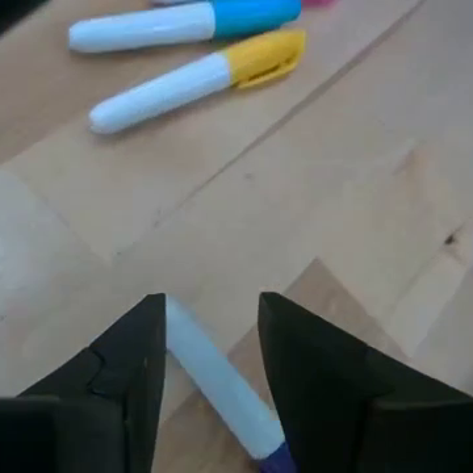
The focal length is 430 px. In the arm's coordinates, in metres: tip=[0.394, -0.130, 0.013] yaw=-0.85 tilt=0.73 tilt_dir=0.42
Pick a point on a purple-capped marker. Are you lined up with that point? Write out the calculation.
Purple-capped marker: at (217, 393)
Spot straight below the gripper: (199, 323)
Error right in the image ≈ 0.003 m
Error up in the image ≈ -0.020 m
Image right, in the arm's axes = (cos(yaw), sin(yaw)) = (cos(-0.85), sin(-0.85)) = (0.660, -0.751)
Image up, in the arm's axes = (-sin(yaw), cos(yaw)) = (0.751, 0.660)
Move = error right × image right + error up × image up = 0.003 × (0.660, -0.751) + (-0.020) × (0.751, 0.660) = (-0.013, -0.015) m
Goal = tip + move = (0.394, -0.130) + (-0.013, -0.015) = (0.381, -0.145) m
Length of the move = √((-0.013)² + (-0.015)²) = 0.01985 m
Lined up (within 0.02 m)? 0.01985 < 0.02, so yes
